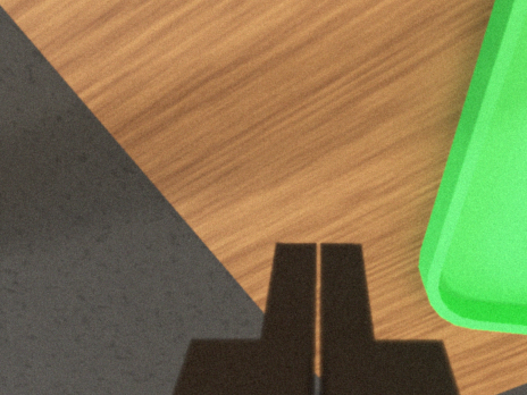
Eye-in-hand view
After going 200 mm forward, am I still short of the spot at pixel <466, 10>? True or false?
False.
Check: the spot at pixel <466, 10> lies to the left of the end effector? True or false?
False.
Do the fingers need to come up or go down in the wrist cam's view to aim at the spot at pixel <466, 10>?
Up.
